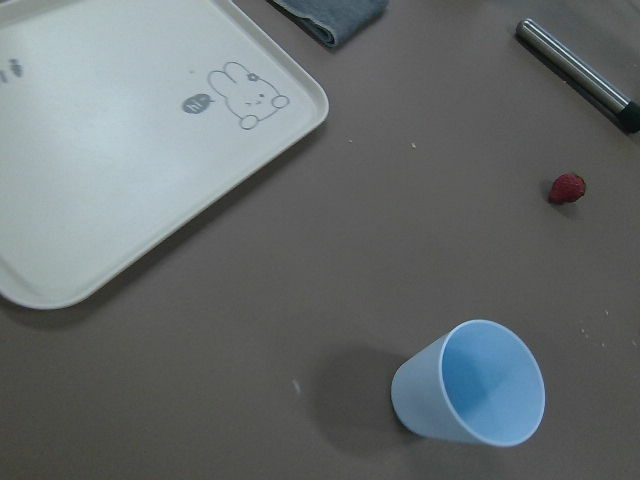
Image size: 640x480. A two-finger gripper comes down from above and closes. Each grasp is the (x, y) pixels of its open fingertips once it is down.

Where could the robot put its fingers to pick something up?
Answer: [[447, 319], [491, 458]]

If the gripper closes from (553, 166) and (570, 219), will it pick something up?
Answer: Yes

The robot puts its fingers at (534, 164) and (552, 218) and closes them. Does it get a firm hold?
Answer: No

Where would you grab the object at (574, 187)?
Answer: [[546, 173], [575, 212]]

